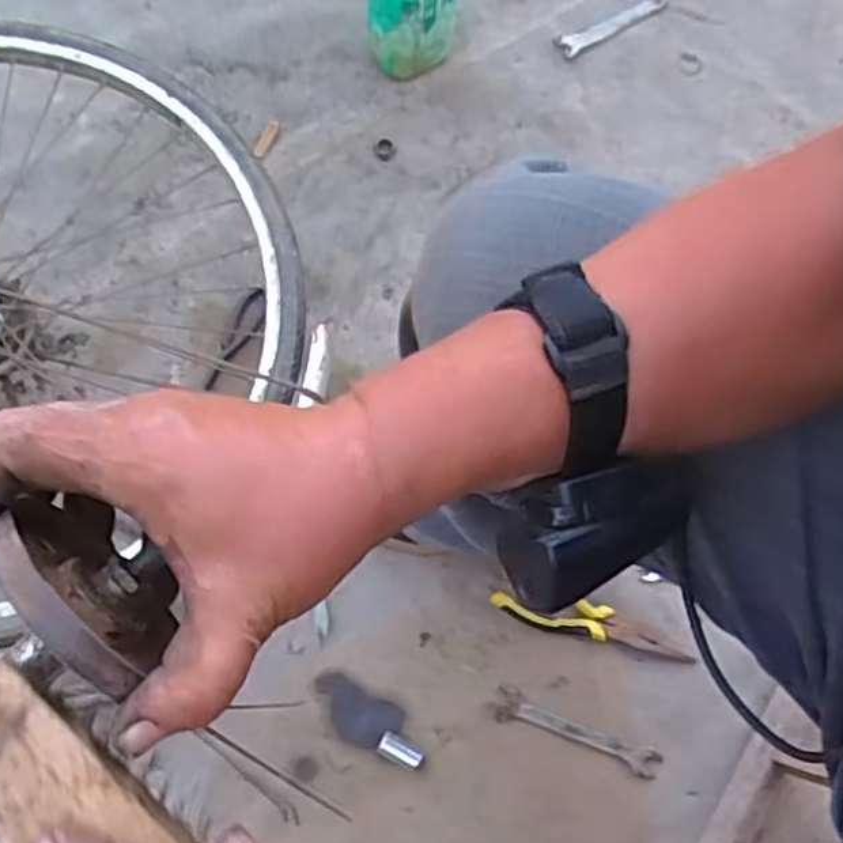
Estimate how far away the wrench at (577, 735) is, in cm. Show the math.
Edges: (495, 699), (657, 766)
True size across the view: about 16.2 cm
Size in pixels = sqrt((657 - 495)^2 + (766 - 699)^2) = 175 px
Focal length: about 840 px
Depth = focal length * true size / size in pixels = 840 * 16.2 / 175 = 77.8 cm
